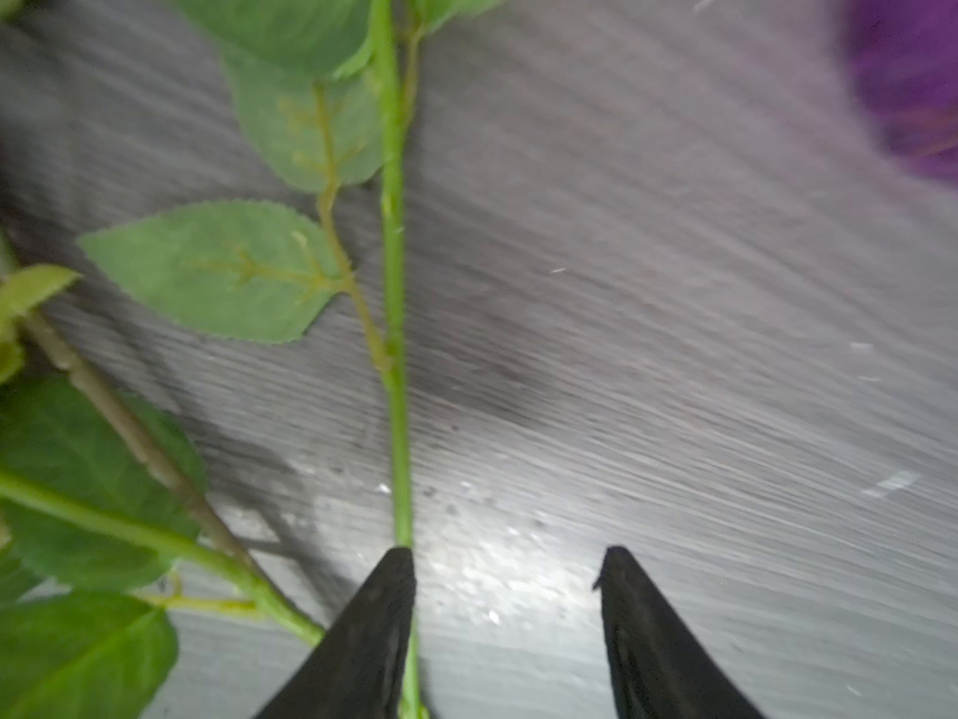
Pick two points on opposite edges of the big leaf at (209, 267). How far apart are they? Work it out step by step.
Actual size: about 2.9 cm
Edges: (206, 331), (213, 202)
Size in pixels = sqrt((213 - 206)^2 + (331 - 202)^2) = 129 px
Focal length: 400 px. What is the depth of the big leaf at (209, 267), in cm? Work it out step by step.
Distance = focal length * actual size / size in pixels = 400 * 2.9 / 129 = 9.0 cm
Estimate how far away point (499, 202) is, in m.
0.11
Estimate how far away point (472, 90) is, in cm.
10.7
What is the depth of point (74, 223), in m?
0.09
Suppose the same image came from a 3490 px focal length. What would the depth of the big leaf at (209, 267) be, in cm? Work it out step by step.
Distance = focal length * actual size / size in pixels = 3490 * 2.9 / 129 = 78.5 cm
